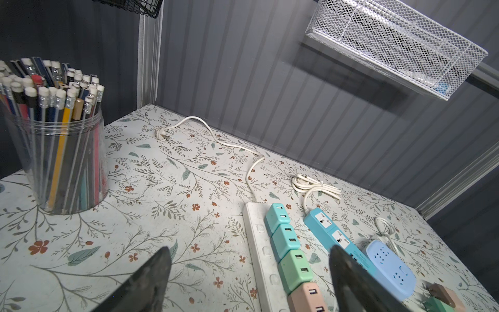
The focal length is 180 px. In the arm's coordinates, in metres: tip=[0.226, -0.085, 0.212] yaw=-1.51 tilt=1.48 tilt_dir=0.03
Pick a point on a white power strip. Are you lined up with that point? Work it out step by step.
White power strip: pixel (273, 296)
Going straight down, the gripper lands: below the image
Error right in the image ~ 0.102 m
Error up in the image ~ 0.060 m
Image right, in the arm's axes = (cos(yaw), sin(yaw)) = (cos(-1.51), sin(-1.51)) = (0.061, -0.998)
Image up, in the arm's axes = (-sin(yaw), cos(yaw)) = (0.998, 0.061)
Move = error right * image right + error up * image up = 0.102 * (0.061, -0.998) + 0.060 * (0.998, 0.061) = (0.066, -0.098) m
Goal = tip + move = (0.226, -0.085) + (0.066, -0.098) = (0.292, -0.183) m
Distance to move = sqrt(0.066**2 + (-0.098)**2) = 0.118 m
Lined up (within 0.02 m)? 0.118 >= 0.02, so no
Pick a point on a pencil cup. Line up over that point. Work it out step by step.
Pencil cup: pixel (61, 151)
Going straight down, the gripper lands: below the image
Error right in the image ~ -0.211 m
Error up in the image ~ 0.137 m
Image right, in the arm's axes = (cos(yaw), sin(yaw)) = (cos(-1.51), sin(-1.51)) = (0.061, -0.998)
Image up, in the arm's axes = (-sin(yaw), cos(yaw)) = (0.998, 0.061)
Move = error right * image right + error up * image up = -0.211 * (0.061, -0.998) + 0.137 * (0.998, 0.061) = (0.124, 0.219) m
Goal = tip + move = (0.226, -0.085) + (0.124, 0.219) = (0.350, 0.134) m
Distance to move = sqrt(0.124**2 + 0.219**2) = 0.252 m
Already lined up (within 0.02 m)? 0.252 >= 0.02, so no
